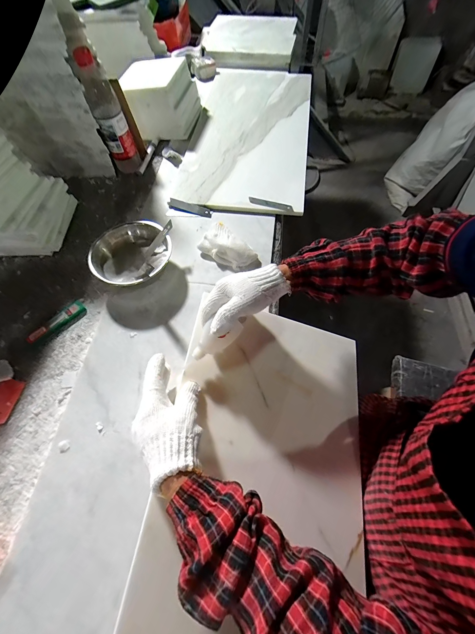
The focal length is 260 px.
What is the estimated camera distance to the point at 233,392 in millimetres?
382

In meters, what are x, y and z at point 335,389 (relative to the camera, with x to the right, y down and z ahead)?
(0.166, 0.124, 0.441)

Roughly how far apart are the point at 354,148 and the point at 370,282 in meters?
2.097

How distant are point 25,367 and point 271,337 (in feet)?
1.394

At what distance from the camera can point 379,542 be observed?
352 mm

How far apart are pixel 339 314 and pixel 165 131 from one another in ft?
3.132

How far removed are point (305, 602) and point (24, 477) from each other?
39.8 cm

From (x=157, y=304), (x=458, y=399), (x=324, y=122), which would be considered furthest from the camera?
(x=324, y=122)

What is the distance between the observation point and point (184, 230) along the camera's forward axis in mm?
571

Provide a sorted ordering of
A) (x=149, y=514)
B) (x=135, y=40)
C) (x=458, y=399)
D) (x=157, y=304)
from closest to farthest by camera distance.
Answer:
(x=458, y=399)
(x=149, y=514)
(x=157, y=304)
(x=135, y=40)

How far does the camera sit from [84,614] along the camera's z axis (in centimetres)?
30.2

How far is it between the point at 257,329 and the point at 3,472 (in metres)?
0.429

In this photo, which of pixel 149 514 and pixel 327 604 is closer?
pixel 327 604

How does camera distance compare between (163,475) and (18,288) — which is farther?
(18,288)

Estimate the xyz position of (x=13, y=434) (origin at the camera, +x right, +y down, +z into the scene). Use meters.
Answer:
(-0.345, 0.181, 0.400)

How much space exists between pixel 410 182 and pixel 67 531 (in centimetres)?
197.0

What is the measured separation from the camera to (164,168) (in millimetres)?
667

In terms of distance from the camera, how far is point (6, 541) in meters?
0.340

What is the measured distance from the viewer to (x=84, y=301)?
50.1 cm

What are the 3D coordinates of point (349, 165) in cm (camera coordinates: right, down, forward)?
(80.5, -108.9, 186.5)

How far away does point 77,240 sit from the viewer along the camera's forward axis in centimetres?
57.4

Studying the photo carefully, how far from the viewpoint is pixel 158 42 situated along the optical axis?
83.0 centimetres

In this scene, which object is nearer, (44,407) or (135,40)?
(44,407)
